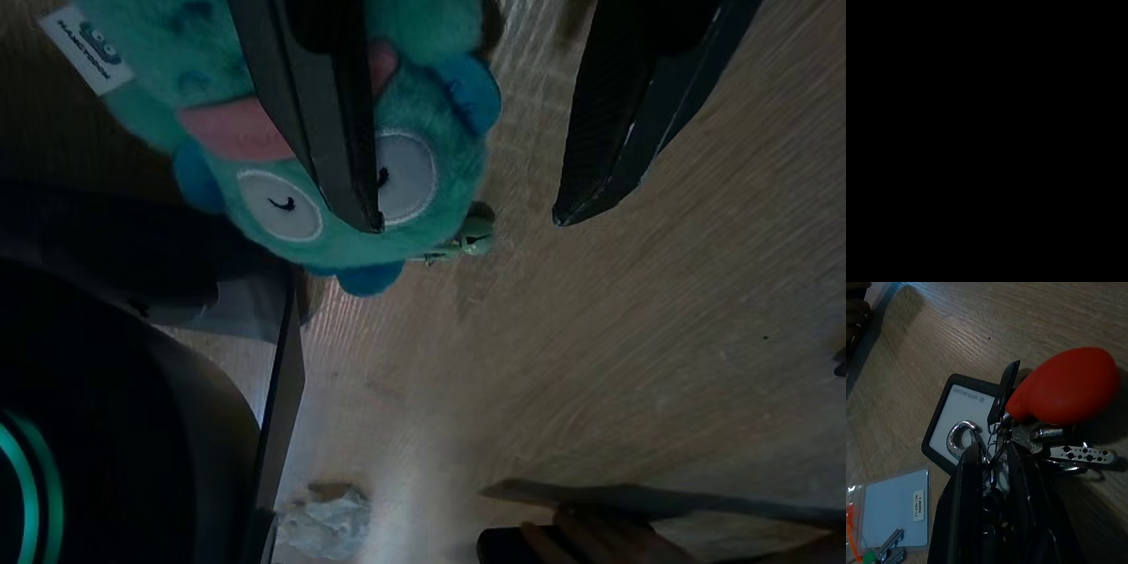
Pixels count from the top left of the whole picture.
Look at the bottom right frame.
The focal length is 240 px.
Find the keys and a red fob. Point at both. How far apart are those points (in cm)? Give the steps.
Keys: pixel (1047, 442), depth ≈ 10.7 cm
Red fob: pixel (1065, 387), depth ≈ 9.1 cm
Offset across the image ≈ 2.2 cm
Depth offset = 10.7 − 9.1 = 1.6 cm
Total distance = √(offset across the image² + depth offset²) = √(2.2² + 1.6²) = 2.7 cm
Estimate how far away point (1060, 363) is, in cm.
9.7
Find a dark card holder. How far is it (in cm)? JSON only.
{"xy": [958, 417], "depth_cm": 16.5}
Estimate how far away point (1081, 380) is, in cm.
8.9
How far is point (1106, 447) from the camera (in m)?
0.102
